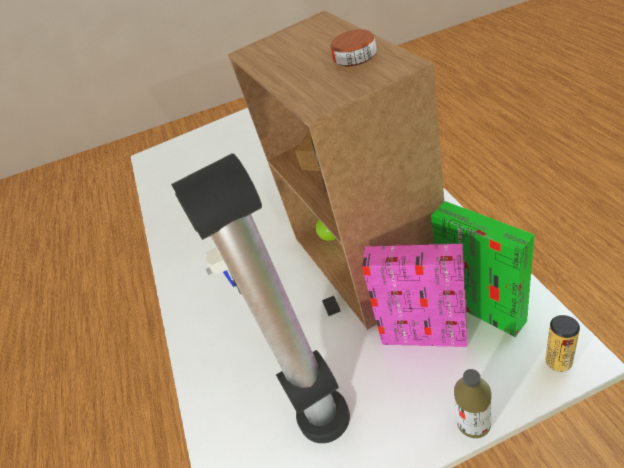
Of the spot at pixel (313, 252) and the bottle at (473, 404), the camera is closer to the bottle at (473, 404).
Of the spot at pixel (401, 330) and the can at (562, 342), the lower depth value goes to the can at (562, 342).
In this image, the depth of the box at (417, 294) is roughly 105.9 centimetres.
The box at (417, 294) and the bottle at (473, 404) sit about 23.6 centimetres from each other.
